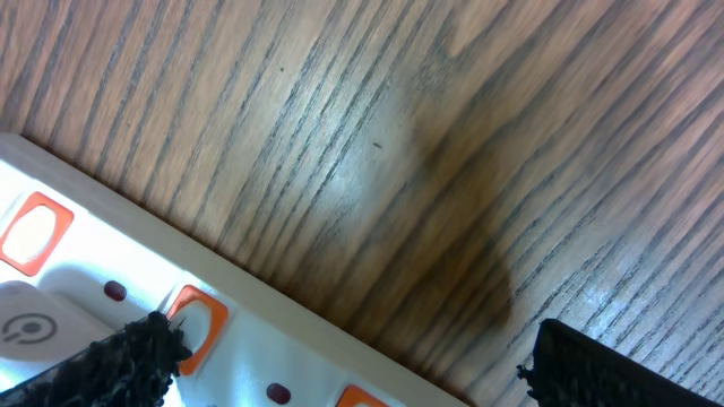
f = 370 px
to point at the small red light at <114, 288> how must the gripper move in left right and up down
Reply in plain English. Along its own axes, the gripper should go toward the small red light at <114, 288> by 68 millimetres to the left and 6 millimetres up.
How far should the end effector advance along its axis to be level with the small red light at <114, 288>? Reply in plain English. The forward offset of the small red light at <114, 288> from the gripper's fingertips along the gripper's pointing direction is 11 millimetres.
